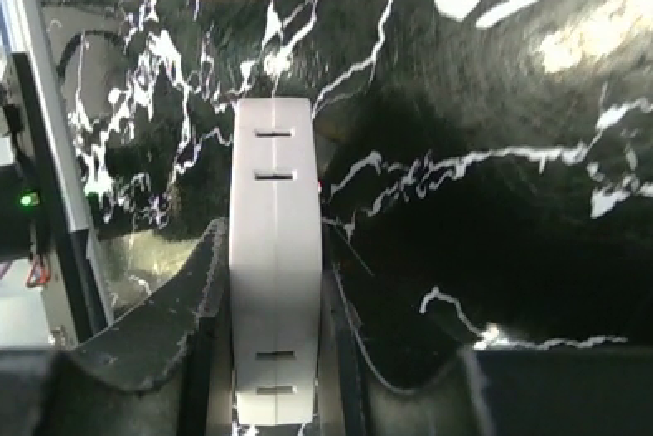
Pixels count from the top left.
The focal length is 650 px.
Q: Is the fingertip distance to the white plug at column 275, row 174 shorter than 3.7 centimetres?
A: yes
